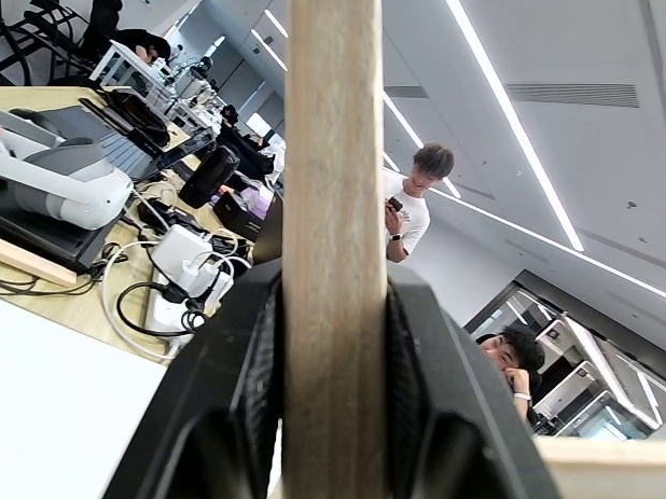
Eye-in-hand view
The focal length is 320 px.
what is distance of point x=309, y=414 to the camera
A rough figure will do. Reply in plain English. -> It's 3 inches away.
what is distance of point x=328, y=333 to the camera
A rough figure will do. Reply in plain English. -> It's 3 inches away.
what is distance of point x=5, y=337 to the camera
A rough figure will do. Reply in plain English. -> It's 12 inches away.
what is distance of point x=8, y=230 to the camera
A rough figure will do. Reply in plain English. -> It's 16 inches away.
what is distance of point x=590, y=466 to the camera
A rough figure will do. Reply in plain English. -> It's 3 inches away.
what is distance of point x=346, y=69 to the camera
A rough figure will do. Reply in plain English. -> It's 3 inches away.
